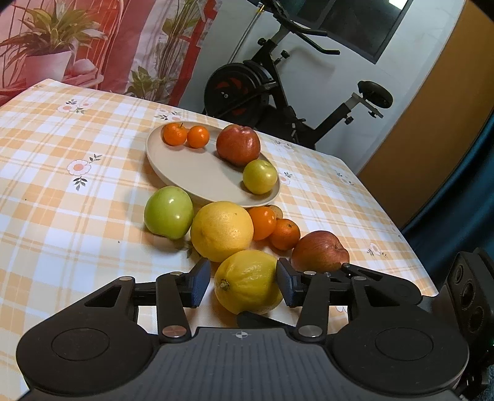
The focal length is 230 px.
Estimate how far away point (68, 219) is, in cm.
17.2
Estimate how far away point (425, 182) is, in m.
0.707
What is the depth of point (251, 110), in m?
1.320
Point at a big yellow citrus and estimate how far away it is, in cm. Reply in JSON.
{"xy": [221, 230], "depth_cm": 18.9}
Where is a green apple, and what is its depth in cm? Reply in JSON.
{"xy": [168, 213], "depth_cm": 18.5}
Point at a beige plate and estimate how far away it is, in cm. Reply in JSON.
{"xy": [198, 173], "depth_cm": 30.1}
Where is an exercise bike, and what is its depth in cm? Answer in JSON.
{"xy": [278, 93], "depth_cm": 120.3}
